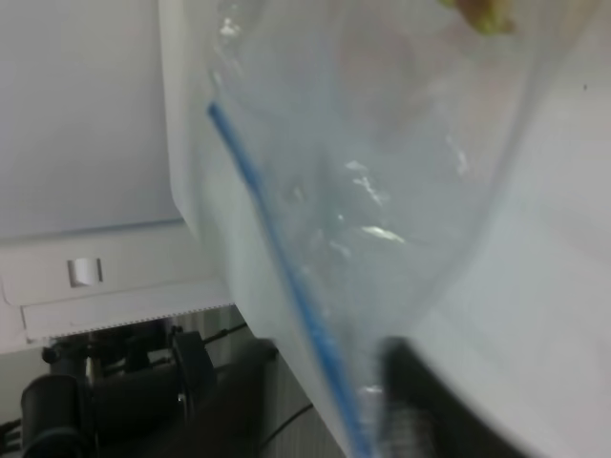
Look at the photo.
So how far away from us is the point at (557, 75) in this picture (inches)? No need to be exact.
7
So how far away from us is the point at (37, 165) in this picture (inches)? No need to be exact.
34
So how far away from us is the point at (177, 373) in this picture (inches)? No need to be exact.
23
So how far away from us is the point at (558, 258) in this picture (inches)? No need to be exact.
8
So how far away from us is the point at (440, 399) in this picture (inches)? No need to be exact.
4
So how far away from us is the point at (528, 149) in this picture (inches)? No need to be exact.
8
